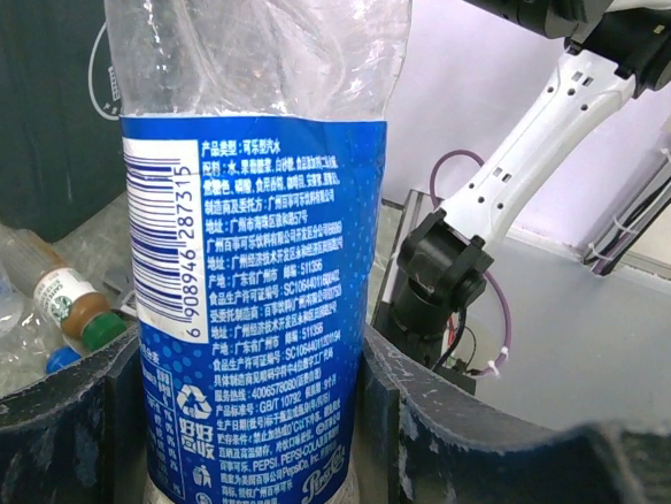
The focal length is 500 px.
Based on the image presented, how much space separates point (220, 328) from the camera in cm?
8.3

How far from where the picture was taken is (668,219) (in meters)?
0.878

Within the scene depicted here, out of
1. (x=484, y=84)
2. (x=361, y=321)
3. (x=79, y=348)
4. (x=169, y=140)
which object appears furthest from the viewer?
(x=484, y=84)

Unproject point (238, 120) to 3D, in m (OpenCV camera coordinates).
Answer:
(-0.015, -0.020, 0.076)

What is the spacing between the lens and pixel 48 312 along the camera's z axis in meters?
0.452

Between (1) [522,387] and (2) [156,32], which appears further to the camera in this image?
(1) [522,387]

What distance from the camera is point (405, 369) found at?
10.0 centimetres

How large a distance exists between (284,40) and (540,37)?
0.660 meters

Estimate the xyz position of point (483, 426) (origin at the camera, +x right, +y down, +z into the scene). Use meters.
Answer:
(0.020, 0.024, 0.070)

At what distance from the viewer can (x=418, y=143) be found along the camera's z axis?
30.66 inches

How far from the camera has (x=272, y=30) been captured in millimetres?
84

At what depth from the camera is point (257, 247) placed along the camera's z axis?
0.266ft

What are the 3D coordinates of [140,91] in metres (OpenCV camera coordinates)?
(-0.033, -0.027, 0.082)

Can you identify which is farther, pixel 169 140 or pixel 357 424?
pixel 357 424

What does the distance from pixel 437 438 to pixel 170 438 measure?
0.175 ft

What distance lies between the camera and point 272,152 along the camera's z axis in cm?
7.8

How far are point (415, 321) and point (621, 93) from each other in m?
0.285

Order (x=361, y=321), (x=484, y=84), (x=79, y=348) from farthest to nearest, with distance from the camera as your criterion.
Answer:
(x=484, y=84)
(x=79, y=348)
(x=361, y=321)

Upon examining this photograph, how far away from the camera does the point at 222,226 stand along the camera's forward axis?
0.079 metres

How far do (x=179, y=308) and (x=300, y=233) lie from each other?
0.080 feet

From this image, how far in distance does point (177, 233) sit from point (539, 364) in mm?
614

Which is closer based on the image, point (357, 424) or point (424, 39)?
point (357, 424)
